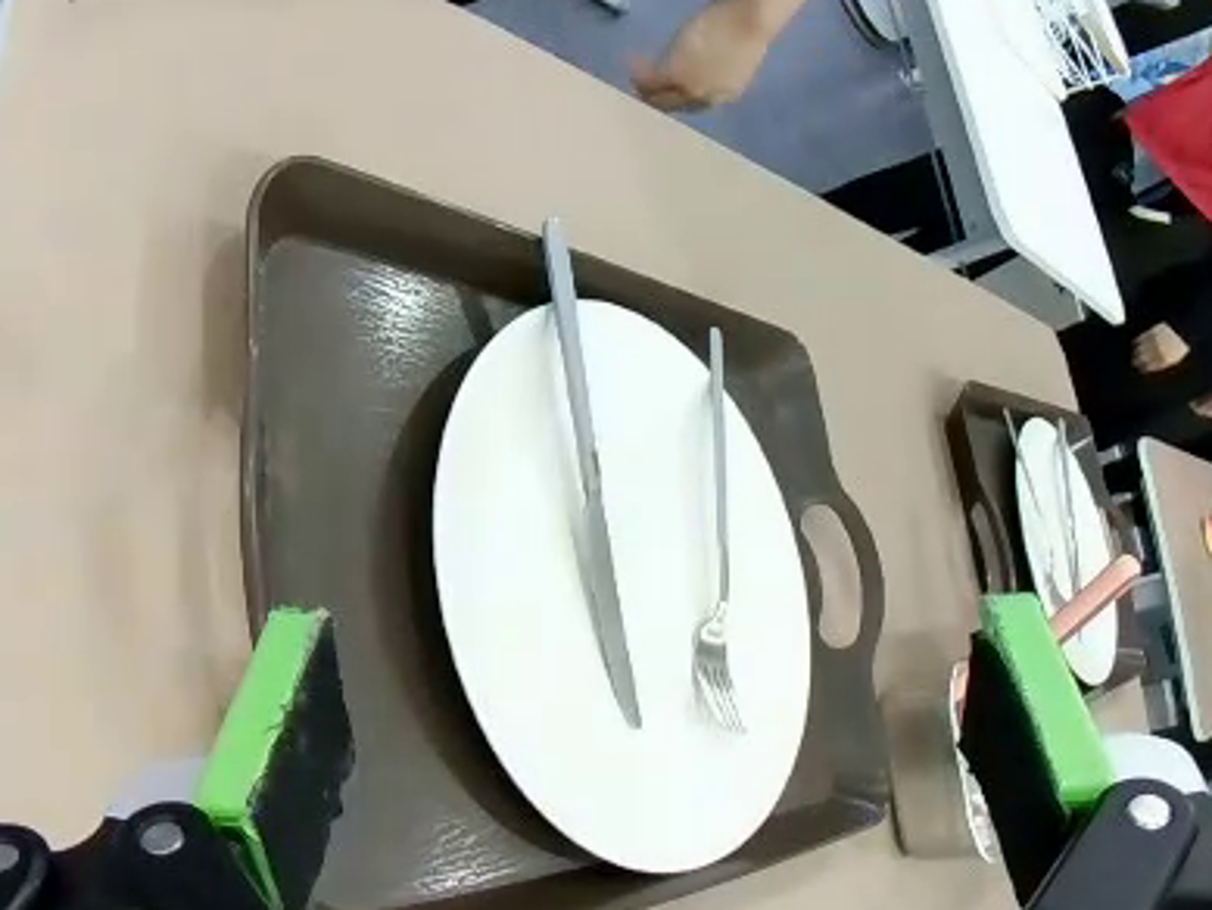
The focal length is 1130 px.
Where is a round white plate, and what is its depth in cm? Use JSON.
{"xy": [503, 612], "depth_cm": 41.5}
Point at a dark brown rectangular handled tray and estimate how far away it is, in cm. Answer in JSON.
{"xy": [338, 338], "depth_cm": 41.7}
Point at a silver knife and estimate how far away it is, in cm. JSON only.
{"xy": [593, 490], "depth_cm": 47.1}
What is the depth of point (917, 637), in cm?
71.9
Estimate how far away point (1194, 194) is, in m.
2.094
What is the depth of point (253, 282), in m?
0.368
